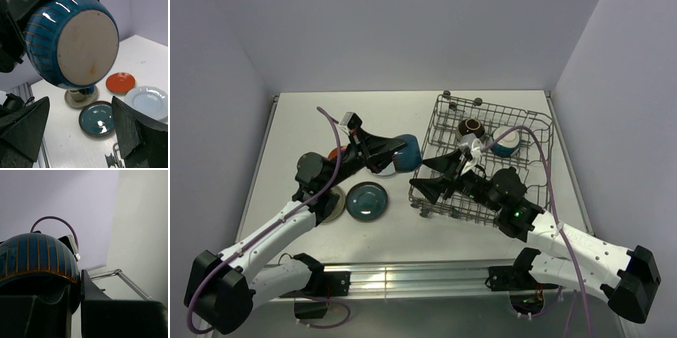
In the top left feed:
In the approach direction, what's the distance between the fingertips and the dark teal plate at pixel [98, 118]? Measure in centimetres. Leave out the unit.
12.9

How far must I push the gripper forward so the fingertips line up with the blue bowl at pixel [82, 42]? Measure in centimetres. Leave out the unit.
1.0

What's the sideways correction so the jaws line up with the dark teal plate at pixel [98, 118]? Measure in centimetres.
5.1 right

